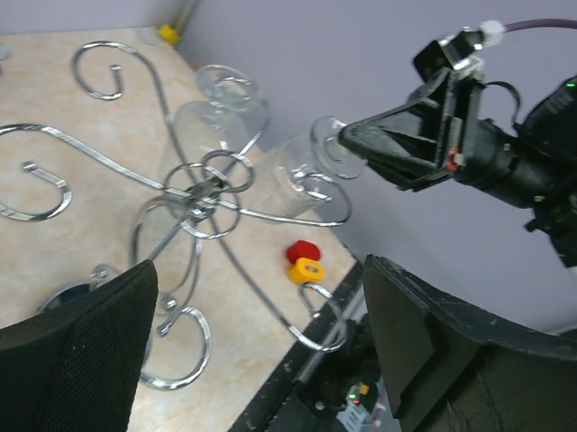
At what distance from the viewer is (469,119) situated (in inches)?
12.92

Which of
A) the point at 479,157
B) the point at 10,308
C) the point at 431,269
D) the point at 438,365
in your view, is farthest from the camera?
the point at 431,269

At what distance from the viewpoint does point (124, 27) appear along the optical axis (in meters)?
0.80

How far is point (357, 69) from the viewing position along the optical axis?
2.528 feet

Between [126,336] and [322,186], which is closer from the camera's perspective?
[126,336]

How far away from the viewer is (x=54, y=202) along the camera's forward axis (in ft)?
1.71

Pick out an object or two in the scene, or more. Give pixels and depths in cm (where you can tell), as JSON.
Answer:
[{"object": "hook curl", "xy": [332, 205]}, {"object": "hub", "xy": [196, 186], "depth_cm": 25.5}]

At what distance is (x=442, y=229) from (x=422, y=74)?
18.82 inches

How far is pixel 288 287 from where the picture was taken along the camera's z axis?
2.304 ft

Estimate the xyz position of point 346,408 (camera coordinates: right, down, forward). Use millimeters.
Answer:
(93, 311, 632)

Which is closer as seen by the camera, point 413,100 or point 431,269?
point 413,100

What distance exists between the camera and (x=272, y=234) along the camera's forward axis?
29.50 inches

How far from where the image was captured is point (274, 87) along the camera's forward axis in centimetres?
87.7

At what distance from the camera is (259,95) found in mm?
324

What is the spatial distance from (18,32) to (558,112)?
2.543ft

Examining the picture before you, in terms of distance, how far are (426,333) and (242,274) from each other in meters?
0.57

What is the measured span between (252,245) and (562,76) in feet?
1.85

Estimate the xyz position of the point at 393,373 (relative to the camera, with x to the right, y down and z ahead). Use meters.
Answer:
(0.032, 0.048, 0.120)
